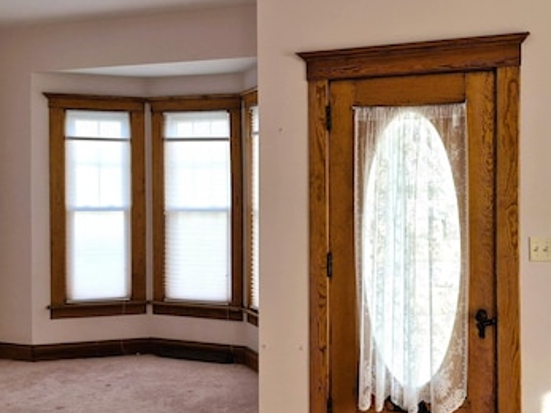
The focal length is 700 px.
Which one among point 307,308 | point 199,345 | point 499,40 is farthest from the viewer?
point 199,345

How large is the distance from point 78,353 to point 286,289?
3.27 meters

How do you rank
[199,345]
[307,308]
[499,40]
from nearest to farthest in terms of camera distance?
[499,40] < [307,308] < [199,345]

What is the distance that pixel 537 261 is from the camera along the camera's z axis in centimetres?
322

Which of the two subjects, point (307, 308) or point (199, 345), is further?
point (199, 345)

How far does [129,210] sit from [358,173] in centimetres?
347

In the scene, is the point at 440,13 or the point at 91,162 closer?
the point at 440,13

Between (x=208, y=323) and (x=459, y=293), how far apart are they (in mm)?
3381

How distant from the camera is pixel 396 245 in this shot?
140 inches

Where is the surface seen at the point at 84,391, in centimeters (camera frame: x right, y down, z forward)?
(-140, 137, 539)

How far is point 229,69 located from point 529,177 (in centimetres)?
345

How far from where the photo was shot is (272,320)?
393 cm

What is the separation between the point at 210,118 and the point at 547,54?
3.71 metres

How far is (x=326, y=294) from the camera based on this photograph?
3.75 metres

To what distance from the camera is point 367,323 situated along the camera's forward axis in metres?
3.64

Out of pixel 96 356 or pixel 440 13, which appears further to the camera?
pixel 96 356

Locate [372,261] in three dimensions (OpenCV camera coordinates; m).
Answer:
(0.51, 0.29, 3.62)

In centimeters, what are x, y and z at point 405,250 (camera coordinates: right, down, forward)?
(66, 22, 352)

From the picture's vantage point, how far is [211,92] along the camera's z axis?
6.37m

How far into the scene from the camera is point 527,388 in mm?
3244

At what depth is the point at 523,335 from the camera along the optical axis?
325 cm

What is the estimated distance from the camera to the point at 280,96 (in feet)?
12.7

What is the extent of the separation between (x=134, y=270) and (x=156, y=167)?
3.20 ft
